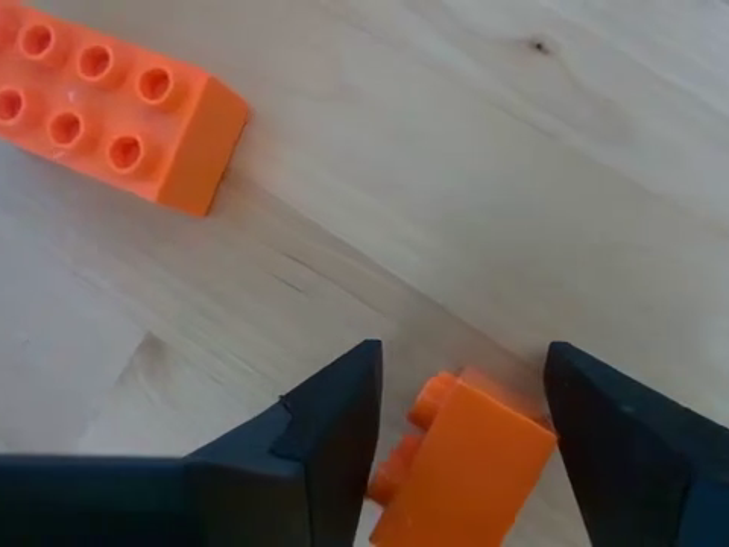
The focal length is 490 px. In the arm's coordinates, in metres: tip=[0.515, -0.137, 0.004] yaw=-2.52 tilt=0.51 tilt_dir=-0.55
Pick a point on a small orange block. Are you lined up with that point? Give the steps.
Small orange block: at (463, 458)
Going straight down, the gripper lands at: (467, 364)
Error right in the image ≈ 0.003 m
Error up in the image ≈ -0.015 m
Image right, in the arm's axes = (cos(yaw), sin(yaw)) = (cos(-2.52), sin(-2.52)) = (-0.813, -0.582)
Image up, in the arm's axes = (-sin(yaw), cos(yaw)) = (0.582, -0.813)
Move = error right × image right + error up × image up = 0.003 × (-0.813, -0.582) + (-0.015) × (0.582, -0.813) = (-0.011, 0.010) m
New position = tip + move = (0.515, -0.137) + (-0.011, 0.010) = (0.504, -0.127) m
Distance to move = √((-0.011)² + 0.010²) = 0.015 m
Lined up (within 0.02 m)? 0.015 < 0.02, so yes
